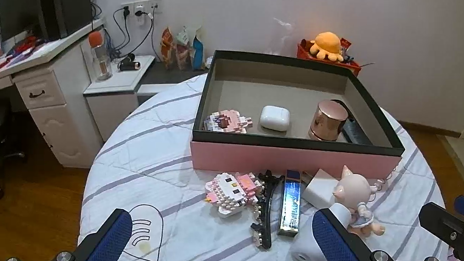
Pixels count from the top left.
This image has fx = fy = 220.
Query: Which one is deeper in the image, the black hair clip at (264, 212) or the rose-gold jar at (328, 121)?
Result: the rose-gold jar
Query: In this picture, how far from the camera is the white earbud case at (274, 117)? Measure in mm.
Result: 304 millimetres
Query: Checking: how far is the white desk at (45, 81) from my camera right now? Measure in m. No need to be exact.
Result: 0.70 metres
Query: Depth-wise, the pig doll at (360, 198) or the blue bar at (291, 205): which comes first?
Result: the pig doll
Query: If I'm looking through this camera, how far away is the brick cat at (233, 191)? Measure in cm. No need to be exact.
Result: 22 centimetres
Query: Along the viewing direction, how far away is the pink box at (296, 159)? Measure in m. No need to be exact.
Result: 0.24 metres
